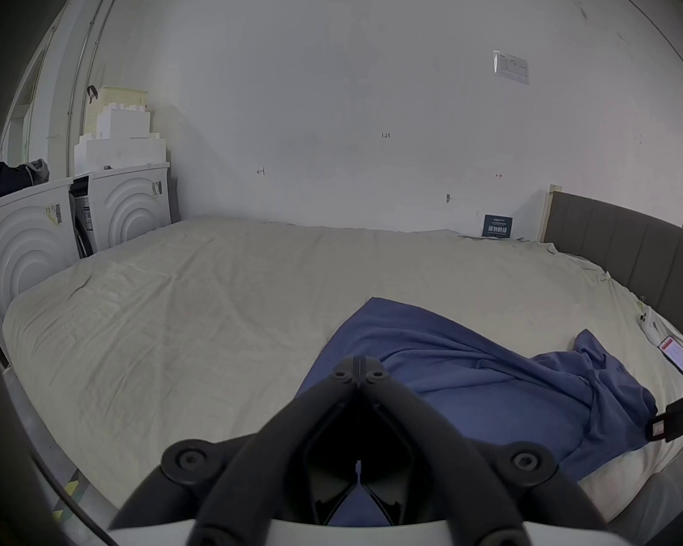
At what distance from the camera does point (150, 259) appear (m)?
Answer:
roughly 0.659m
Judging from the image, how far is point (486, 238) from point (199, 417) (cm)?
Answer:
roughly 127.8cm
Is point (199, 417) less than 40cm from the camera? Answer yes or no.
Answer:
yes
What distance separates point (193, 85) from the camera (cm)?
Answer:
roughly 100.9cm
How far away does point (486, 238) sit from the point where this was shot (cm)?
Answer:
roughly 107.3cm
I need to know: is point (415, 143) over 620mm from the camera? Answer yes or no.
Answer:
yes
